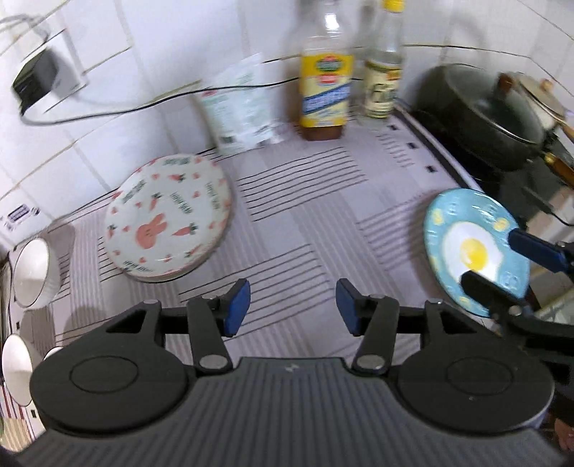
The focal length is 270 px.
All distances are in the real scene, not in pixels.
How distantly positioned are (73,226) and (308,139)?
438mm

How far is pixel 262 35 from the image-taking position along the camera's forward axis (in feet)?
0.872

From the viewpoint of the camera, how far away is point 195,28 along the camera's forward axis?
0.224 metres

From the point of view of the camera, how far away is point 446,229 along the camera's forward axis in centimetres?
32.0

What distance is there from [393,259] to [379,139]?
202 millimetres

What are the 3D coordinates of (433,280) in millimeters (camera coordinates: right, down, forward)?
(183, 62, 297)

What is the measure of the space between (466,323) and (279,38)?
35.5 centimetres

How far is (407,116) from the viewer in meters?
0.423

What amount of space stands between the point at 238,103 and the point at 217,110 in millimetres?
30

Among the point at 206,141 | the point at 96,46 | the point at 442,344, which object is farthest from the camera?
the point at 206,141

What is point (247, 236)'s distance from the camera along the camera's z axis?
1.093 feet

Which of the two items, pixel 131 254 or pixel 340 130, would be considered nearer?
pixel 131 254

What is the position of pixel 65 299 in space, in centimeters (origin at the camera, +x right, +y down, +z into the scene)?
(-35.9, 10.9, 30.4)

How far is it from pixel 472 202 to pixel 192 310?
401 mm

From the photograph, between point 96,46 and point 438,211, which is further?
point 438,211

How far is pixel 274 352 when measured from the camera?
0.270 m

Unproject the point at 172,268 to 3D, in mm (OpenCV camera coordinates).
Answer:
(-140, 45, 300)

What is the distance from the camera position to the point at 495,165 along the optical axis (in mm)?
371

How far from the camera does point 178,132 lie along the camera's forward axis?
0.345 m

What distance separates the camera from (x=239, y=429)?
1.67 inches

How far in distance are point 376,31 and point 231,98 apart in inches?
9.17

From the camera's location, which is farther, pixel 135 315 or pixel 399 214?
pixel 399 214

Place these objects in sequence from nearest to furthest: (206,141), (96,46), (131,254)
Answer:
(96,46)
(131,254)
(206,141)
